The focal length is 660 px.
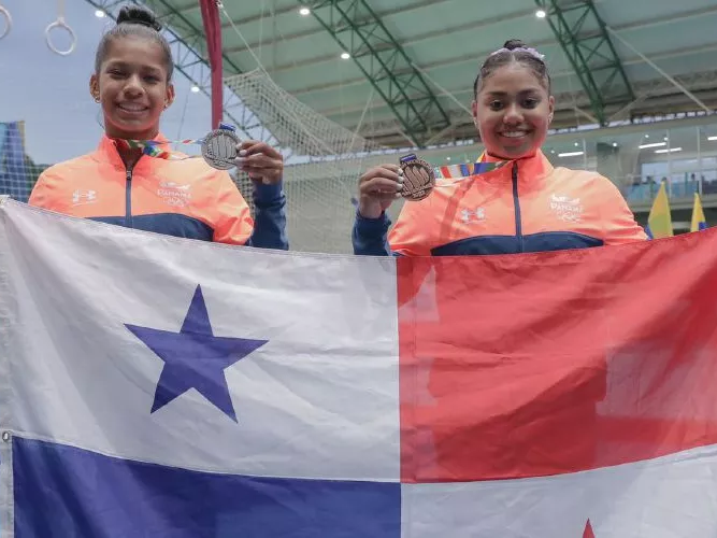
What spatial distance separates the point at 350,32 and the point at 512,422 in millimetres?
14791

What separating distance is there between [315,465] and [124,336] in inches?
22.3

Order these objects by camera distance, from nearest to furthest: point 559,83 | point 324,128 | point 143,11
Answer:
point 143,11 < point 324,128 < point 559,83

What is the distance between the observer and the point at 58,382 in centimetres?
158

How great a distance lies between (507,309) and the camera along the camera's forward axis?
1.72 metres

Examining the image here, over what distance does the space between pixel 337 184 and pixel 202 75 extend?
8324 mm

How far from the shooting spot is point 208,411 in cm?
161

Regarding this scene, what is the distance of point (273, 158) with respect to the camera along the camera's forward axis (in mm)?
1723

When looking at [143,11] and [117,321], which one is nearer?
[117,321]

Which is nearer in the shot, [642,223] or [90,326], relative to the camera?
[90,326]

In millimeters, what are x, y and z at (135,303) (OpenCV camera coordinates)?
(-560, 88, 1662)

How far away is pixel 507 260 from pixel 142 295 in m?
0.95

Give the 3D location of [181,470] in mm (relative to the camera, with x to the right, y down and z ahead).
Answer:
(-424, 482, 1581)

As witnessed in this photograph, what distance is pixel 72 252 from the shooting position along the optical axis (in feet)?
5.46

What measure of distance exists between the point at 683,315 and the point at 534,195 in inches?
19.7

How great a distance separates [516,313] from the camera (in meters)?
1.72

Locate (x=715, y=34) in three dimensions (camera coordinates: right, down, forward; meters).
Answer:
(7.12, -4.67, 13.14)

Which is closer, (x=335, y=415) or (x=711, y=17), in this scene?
(x=335, y=415)

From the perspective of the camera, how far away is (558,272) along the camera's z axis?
5.67ft

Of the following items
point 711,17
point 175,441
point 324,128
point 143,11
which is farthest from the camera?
point 711,17

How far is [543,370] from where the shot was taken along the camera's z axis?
5.44ft

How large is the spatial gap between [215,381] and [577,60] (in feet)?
49.1

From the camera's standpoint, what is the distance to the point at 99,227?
1.69 m
